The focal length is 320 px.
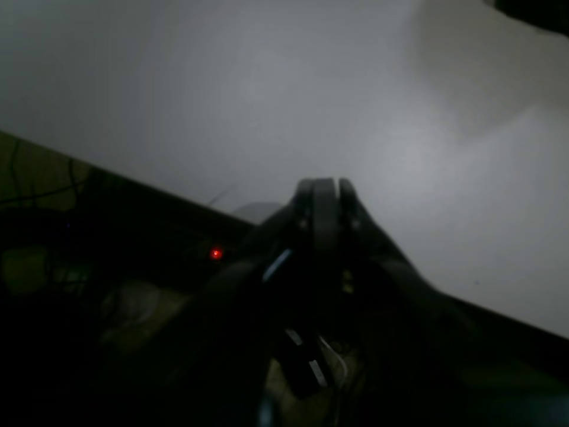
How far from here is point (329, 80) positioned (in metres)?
0.140

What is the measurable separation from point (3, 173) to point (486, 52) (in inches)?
8.32

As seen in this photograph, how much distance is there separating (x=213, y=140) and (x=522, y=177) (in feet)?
0.464

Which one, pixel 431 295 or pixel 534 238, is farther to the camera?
pixel 534 238

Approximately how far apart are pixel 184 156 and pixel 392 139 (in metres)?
0.089

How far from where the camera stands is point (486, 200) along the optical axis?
138 mm

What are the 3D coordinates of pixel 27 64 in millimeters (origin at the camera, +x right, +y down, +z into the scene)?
(-100, -58, 138)

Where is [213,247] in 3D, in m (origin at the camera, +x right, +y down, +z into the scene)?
(-0.028, 0.014, 0.134)

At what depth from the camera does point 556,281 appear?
138mm

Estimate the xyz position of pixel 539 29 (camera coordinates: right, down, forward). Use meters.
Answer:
(0.124, -0.090, 0.142)

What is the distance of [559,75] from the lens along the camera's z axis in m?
0.142

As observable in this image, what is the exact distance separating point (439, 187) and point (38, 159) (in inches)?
6.50

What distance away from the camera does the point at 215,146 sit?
0.451 ft

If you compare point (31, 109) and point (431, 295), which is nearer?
point (431, 295)

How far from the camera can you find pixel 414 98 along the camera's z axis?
0.140 meters

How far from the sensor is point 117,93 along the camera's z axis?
138 millimetres

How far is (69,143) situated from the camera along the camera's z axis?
5.38 inches

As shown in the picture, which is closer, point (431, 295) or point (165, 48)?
point (431, 295)

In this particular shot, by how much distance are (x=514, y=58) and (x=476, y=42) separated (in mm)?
21

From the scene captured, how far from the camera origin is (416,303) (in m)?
0.061

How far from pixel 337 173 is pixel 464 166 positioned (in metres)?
0.059
